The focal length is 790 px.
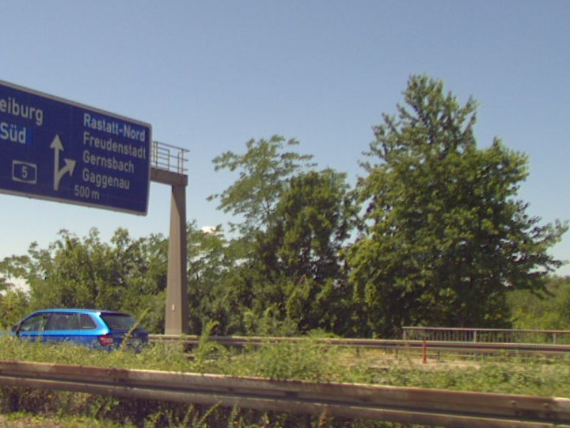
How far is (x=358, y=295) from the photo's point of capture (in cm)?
3087

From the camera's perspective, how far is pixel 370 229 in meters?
31.4

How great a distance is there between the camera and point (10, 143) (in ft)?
80.5

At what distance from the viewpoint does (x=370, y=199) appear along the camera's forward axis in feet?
111

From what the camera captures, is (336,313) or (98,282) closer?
(336,313)

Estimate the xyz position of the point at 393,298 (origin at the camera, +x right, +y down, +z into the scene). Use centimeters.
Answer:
(393, 312, 3134)

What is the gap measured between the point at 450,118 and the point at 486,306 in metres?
6.55

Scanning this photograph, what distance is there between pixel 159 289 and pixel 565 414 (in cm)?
3357

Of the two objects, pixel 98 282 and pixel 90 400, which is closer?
pixel 90 400

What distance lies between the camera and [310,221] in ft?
107

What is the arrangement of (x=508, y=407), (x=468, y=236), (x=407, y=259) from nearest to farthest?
1. (x=508, y=407)
2. (x=468, y=236)
3. (x=407, y=259)

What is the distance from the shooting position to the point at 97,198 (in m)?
28.0

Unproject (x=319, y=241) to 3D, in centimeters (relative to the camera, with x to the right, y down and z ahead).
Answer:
(127, 105, 3215)

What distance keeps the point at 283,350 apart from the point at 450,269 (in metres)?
23.0

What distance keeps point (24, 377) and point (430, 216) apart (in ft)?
72.3

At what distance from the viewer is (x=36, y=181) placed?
25477mm

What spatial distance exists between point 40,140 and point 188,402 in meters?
19.7

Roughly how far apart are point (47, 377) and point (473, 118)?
25.7 m

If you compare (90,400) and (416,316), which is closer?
(90,400)

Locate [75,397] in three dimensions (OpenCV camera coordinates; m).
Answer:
(-2.54, 2.19, 9.37)

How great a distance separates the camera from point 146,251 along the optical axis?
34.8 m

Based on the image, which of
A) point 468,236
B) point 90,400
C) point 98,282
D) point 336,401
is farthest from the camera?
point 98,282

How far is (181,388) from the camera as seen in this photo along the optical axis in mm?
7863
